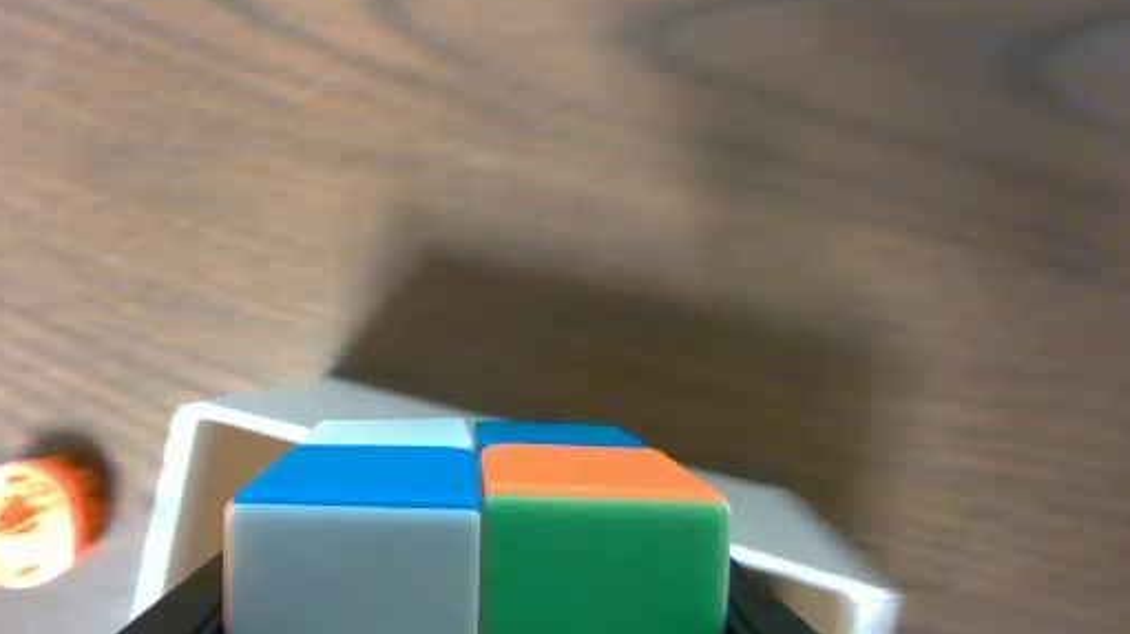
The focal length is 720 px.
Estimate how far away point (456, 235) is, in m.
0.29
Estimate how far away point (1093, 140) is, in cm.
24.8
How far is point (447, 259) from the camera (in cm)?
28.9
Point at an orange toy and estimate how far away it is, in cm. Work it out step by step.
Location: (32, 509)
Edges: (24, 463), (39, 583)
Size in the image = sqrt((39 - 24)^2 + (583 - 463)^2) = 121 px
Real size: about 5.0 cm
Distance from the camera = focal length * real size / size in the image = 720 * 5.0 / 121 = 29.8 cm
